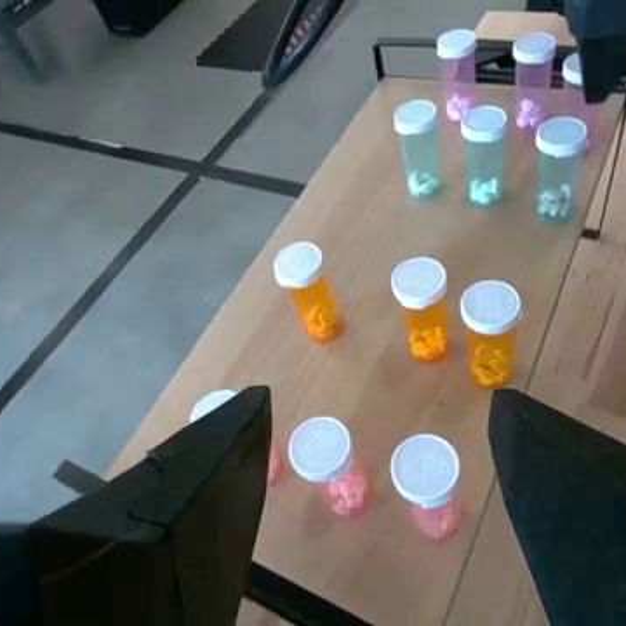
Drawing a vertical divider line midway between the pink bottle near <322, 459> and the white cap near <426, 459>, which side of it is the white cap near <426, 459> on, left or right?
right
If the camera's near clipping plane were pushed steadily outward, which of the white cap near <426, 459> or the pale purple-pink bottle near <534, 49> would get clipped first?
the white cap
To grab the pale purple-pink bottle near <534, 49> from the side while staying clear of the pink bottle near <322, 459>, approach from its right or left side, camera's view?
right
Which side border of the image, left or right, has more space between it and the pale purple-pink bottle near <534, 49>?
left
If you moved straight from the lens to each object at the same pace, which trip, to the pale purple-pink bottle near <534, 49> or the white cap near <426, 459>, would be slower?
the pale purple-pink bottle
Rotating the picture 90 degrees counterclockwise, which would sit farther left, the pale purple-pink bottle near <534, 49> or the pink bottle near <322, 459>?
the pale purple-pink bottle
